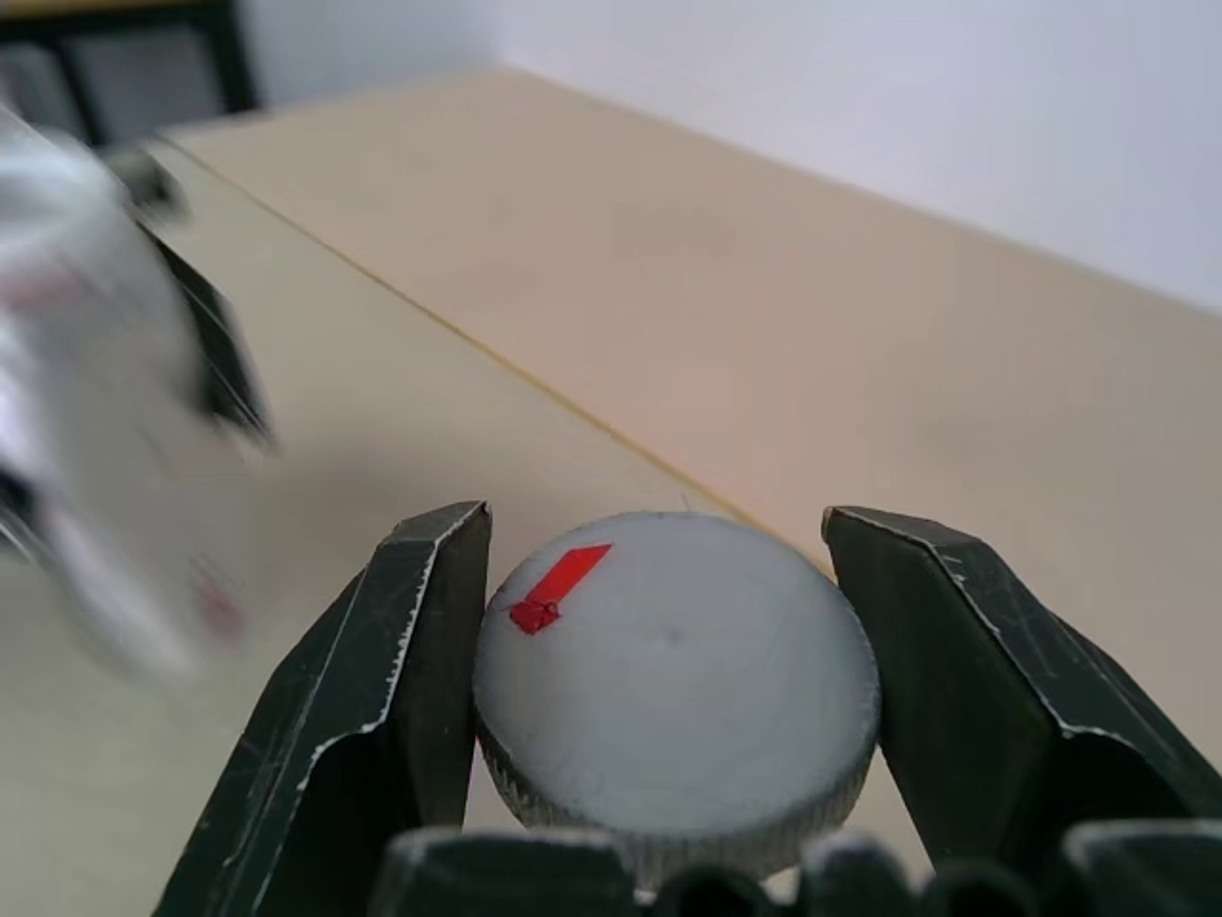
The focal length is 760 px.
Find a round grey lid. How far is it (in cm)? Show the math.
Location: (676, 677)
Edge pixels: (477, 708), (877, 681)
Apparent span = sqrt((877 - 477)^2 + (708 - 681)^2) = 401 px
True span: about 4.2 cm
Distance from the camera = focal length * true span / apparent span = 760 * 4.2 / 401 = 8.0 cm
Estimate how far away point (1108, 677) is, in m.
0.061
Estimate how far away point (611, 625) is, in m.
0.084
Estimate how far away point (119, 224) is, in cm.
11.5
